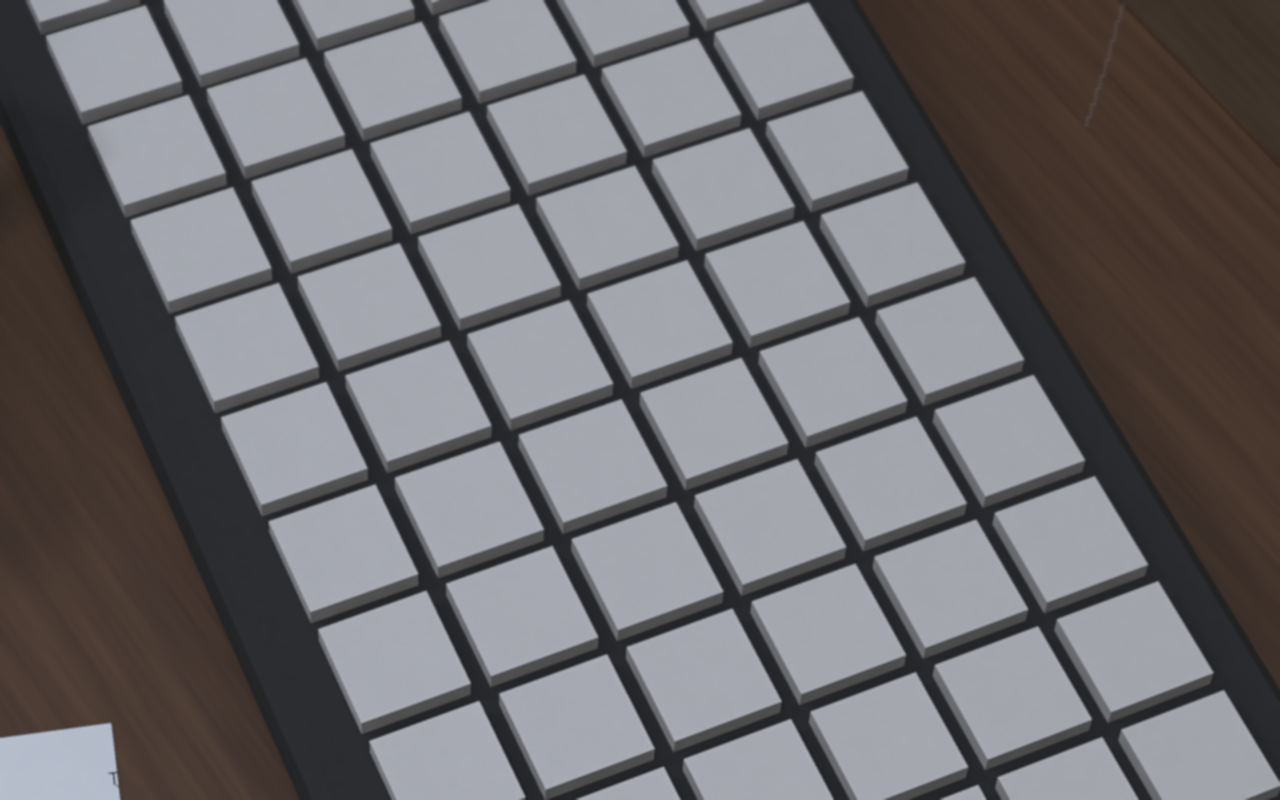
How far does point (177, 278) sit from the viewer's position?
1.811 feet

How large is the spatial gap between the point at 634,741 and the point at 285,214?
10.2 centimetres

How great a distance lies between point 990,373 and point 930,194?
3.5cm

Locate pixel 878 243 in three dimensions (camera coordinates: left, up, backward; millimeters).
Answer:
(-35, 23, -561)

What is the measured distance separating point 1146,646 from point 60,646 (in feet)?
0.501

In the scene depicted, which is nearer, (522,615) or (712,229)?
(522,615)

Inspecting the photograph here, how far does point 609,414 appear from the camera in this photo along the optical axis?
0.541 m

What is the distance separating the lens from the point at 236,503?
0.534m

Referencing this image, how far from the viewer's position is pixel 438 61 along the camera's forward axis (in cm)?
57.7

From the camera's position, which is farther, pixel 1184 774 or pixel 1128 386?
pixel 1128 386

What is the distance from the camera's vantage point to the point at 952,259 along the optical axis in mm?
559

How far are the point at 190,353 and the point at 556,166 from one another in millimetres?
63

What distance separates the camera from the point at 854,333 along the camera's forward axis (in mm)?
551

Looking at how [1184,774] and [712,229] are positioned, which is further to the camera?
[712,229]

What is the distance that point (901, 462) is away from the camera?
53.9 centimetres

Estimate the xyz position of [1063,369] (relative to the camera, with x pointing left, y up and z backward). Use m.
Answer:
(-0.062, 0.004, -0.553)

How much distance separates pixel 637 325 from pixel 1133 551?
0.259 feet

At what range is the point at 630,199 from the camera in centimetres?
56.3

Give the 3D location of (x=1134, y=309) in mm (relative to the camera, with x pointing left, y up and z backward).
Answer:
(-75, 14, -577)

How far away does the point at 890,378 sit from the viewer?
1.794 feet

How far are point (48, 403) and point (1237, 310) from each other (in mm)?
180
